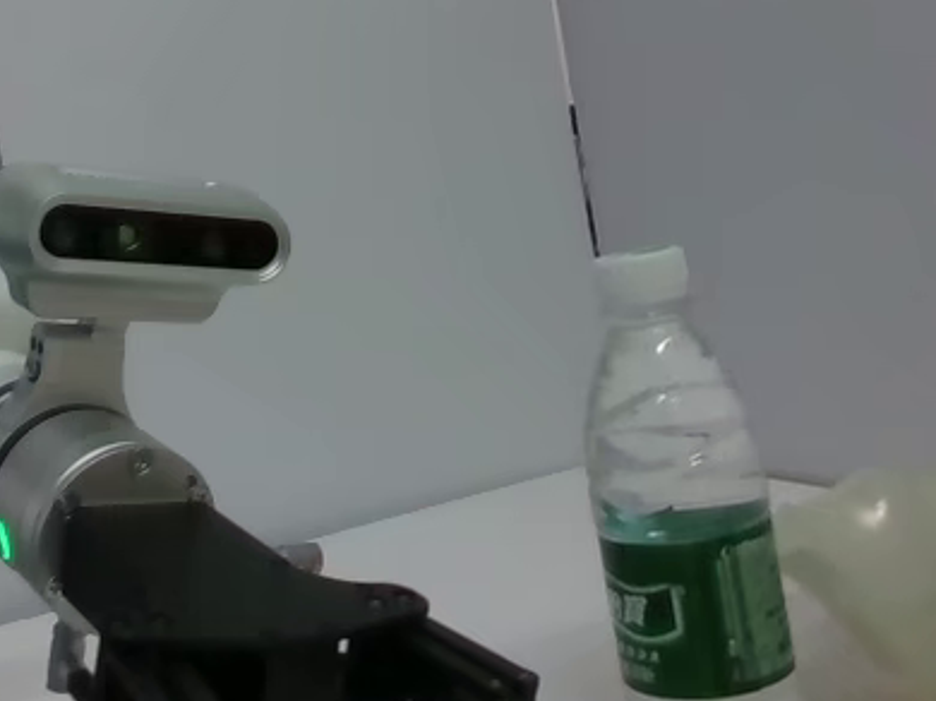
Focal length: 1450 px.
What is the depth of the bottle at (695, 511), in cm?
48.6
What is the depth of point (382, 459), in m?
0.969
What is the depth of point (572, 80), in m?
1.022
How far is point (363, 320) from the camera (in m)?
0.971
